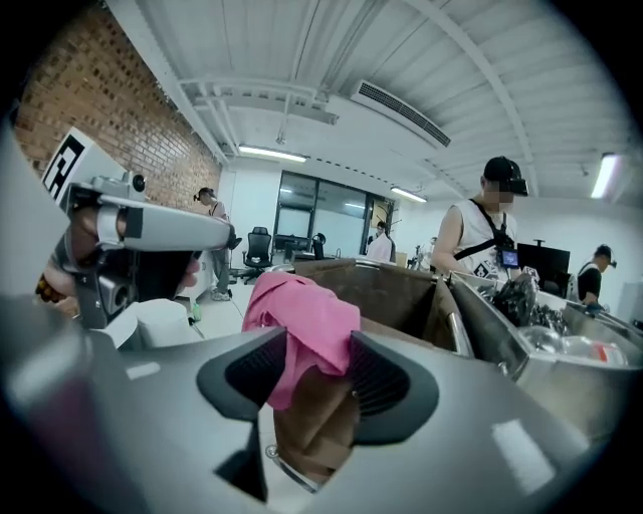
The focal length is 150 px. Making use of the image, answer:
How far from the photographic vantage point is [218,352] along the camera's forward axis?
0.169 ft

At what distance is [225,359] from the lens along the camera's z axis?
4.8 cm

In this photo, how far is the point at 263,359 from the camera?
0.069 meters

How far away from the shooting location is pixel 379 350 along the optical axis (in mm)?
64

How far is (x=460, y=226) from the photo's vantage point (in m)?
0.622

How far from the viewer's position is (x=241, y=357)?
0.054m
